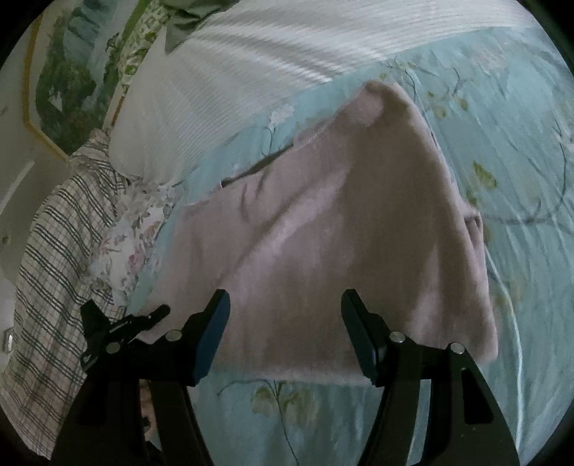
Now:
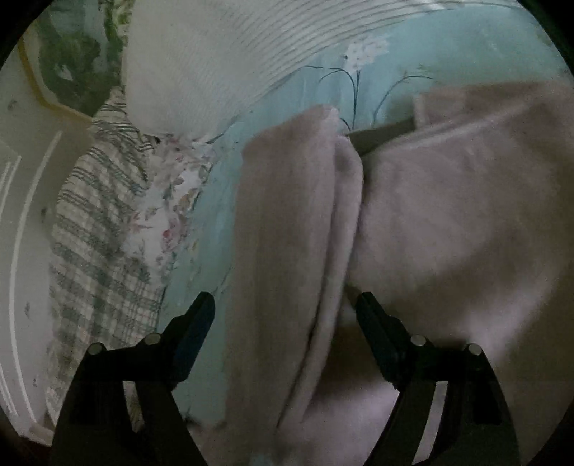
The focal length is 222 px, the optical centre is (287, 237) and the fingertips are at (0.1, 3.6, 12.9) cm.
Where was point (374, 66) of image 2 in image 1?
[284, 123]
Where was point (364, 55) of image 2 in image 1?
[280, 117]
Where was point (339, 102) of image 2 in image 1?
[262, 148]
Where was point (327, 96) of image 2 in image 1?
[255, 147]
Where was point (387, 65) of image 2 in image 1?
[291, 122]
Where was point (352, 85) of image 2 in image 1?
[270, 137]
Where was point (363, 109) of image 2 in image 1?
[274, 148]
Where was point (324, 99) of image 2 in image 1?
[253, 149]
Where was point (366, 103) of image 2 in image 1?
[275, 145]
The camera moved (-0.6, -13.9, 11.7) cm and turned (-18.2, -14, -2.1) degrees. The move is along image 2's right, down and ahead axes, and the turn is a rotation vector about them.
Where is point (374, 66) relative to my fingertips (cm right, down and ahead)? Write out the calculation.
In image 1: (284, 123)
Lens distortion: too large to triangulate
Depth ≈ 17.0 cm
Right of the camera ≈ 9.4 cm
Down from the camera ≈ -18.4 cm
Offset = (right, down, depth) - fingertips = (9.4, -18.4, 17.0) - (0.1, 3.6, 12.9) = (9.3, -22.0, 4.1) cm
If I closed now, would that point be between the fingertips? no
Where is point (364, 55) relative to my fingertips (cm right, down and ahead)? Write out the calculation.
In image 1: (280, 117)
Lens distortion: too large to triangulate
Depth ≈ 17.9 cm
Right of the camera ≈ 8.9 cm
Down from the camera ≈ -21.1 cm
Offset = (right, down, depth) - fingertips = (8.9, -21.1, 17.9) - (0.1, 3.6, 12.9) = (8.8, -24.7, 5.0) cm
If I closed now, would that point be between the fingertips? no
